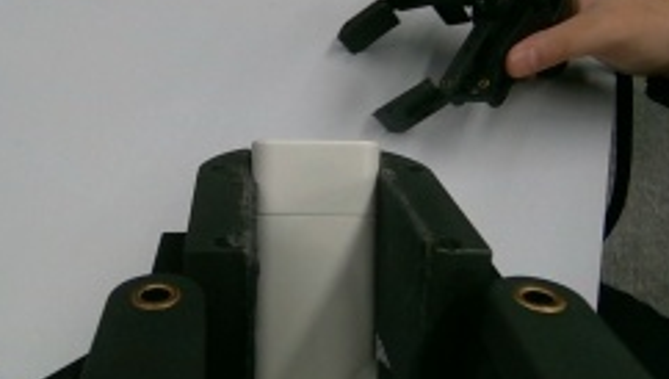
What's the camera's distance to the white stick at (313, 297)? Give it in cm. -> 9.5 centimetres
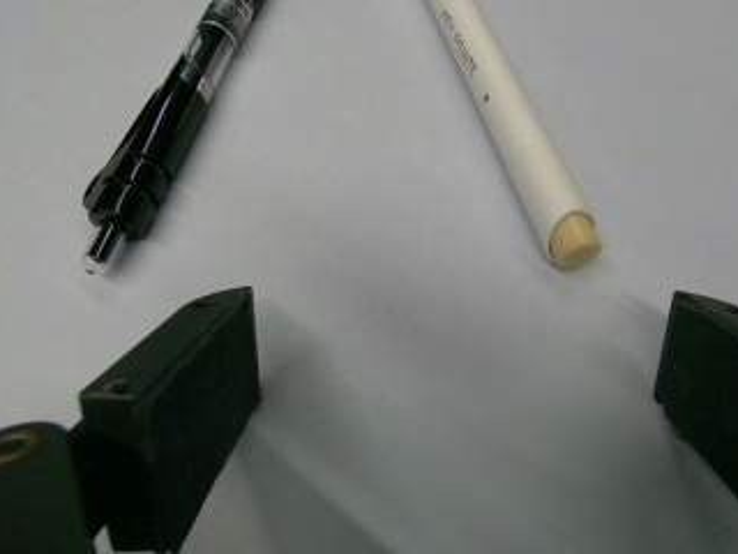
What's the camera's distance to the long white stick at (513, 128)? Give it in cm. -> 12.0 centimetres
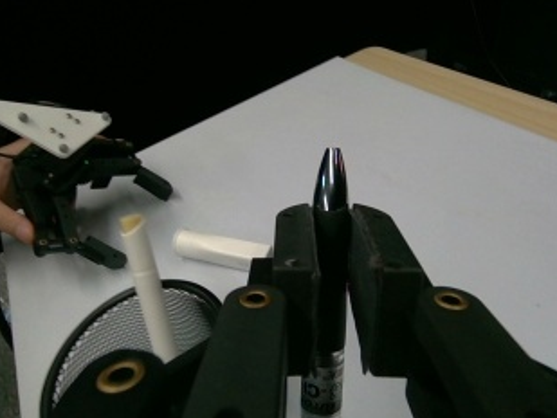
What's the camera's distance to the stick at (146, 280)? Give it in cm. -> 20.0 centimetres
